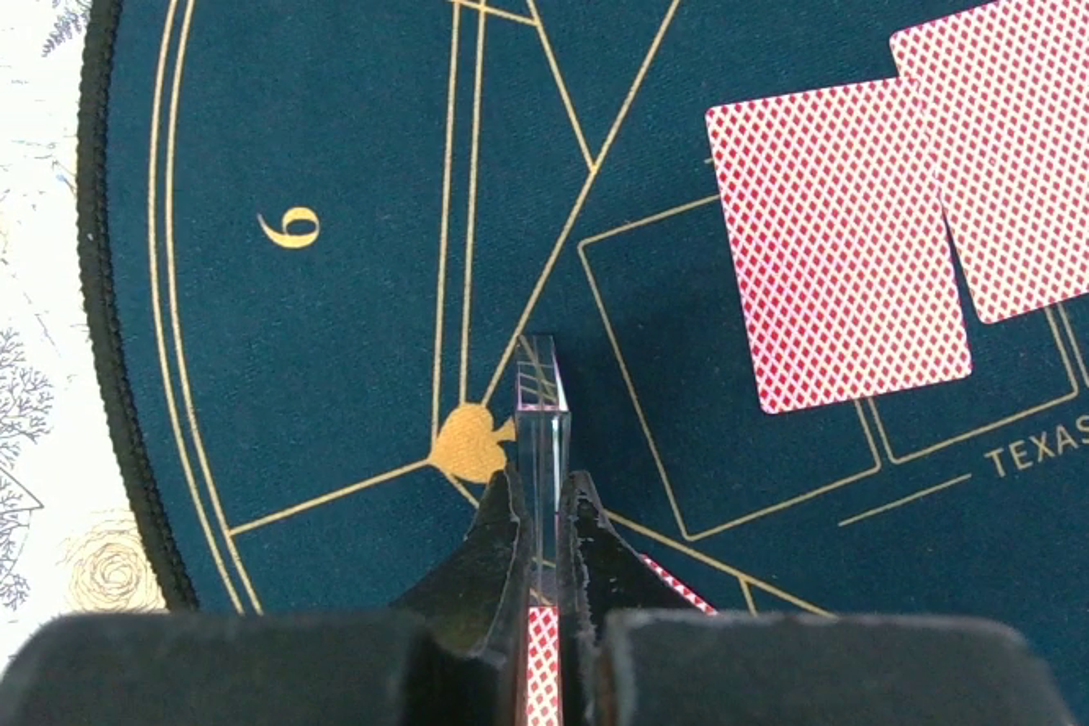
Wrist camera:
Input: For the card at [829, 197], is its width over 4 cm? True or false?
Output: true
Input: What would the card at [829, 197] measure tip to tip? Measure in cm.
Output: 8.8 cm
